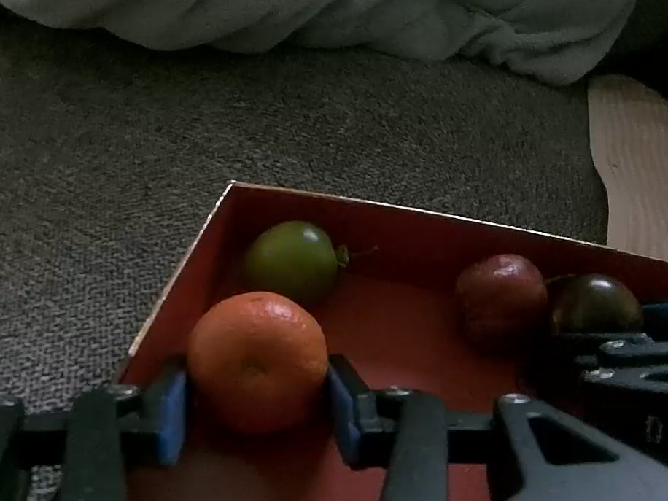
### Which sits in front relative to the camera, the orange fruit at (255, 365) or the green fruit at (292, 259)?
The orange fruit.

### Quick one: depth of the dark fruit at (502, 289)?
~167 mm.

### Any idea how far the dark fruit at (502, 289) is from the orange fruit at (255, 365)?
~90 mm.

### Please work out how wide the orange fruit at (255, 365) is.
~37 mm.

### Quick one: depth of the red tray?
~190 mm.

